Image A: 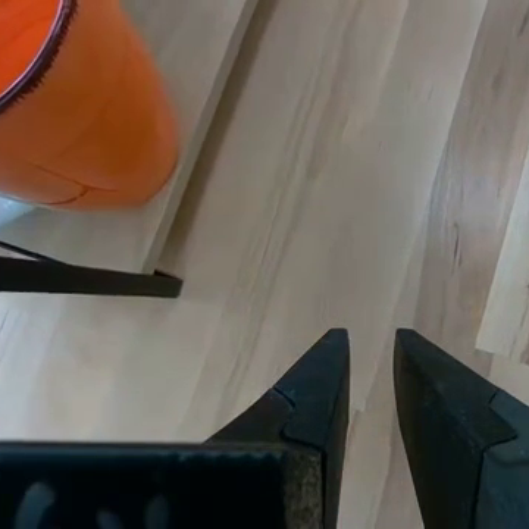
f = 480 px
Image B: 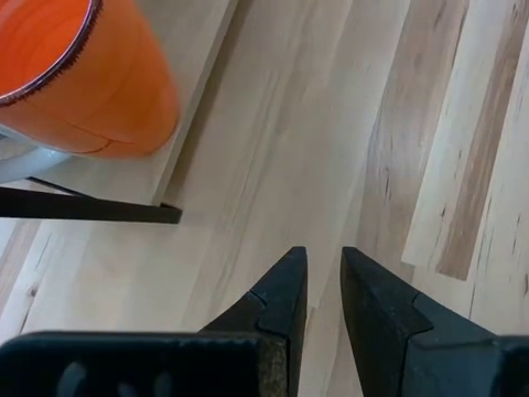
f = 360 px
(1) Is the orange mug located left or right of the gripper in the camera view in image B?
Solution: left
